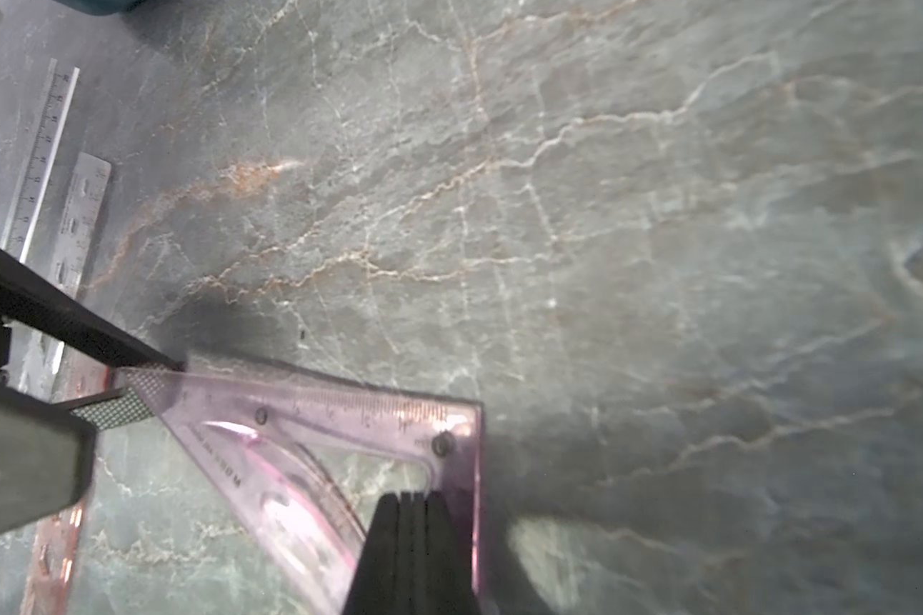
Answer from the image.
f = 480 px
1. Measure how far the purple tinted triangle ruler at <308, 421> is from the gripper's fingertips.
1.5 inches
